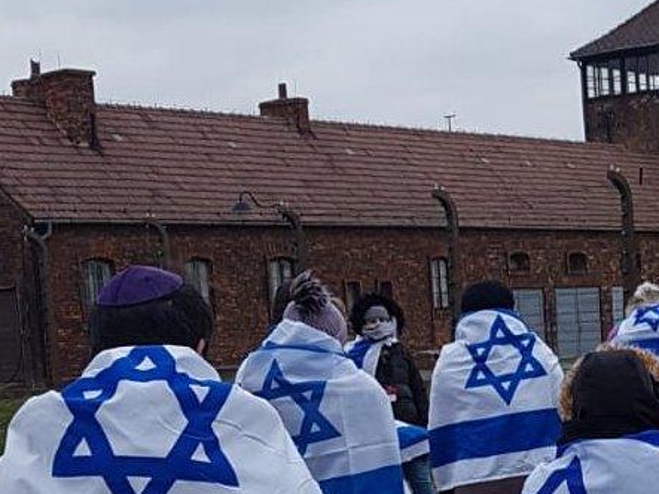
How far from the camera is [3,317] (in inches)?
1210

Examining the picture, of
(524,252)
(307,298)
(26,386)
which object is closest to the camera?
(307,298)

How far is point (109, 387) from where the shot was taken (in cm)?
373

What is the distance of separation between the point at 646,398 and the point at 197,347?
1264 millimetres

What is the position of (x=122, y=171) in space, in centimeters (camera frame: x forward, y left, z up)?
(3244, 435, 158)

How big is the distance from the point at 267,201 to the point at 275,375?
27645 mm

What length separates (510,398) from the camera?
8.32m

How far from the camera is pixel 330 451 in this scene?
6.94 m

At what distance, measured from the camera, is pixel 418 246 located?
3632 cm

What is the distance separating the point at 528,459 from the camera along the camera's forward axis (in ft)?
27.1

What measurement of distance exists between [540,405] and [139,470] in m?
4.98

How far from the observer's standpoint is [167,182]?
33097 mm

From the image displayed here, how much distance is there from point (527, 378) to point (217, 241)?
24.1 metres

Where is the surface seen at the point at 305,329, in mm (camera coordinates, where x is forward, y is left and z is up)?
(6966, 108, -375)

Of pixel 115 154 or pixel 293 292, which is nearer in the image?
pixel 293 292

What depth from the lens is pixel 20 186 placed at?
30.2m

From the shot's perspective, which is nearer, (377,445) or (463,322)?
(377,445)

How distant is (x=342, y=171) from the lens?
123ft

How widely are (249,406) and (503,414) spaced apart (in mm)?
4787

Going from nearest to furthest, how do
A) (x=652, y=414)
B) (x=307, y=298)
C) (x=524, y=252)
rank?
(x=652, y=414) → (x=307, y=298) → (x=524, y=252)

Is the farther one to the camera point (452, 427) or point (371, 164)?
point (371, 164)

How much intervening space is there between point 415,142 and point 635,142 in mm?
10523

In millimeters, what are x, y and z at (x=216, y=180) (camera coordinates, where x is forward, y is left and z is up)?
(34122, 2505, 1468)
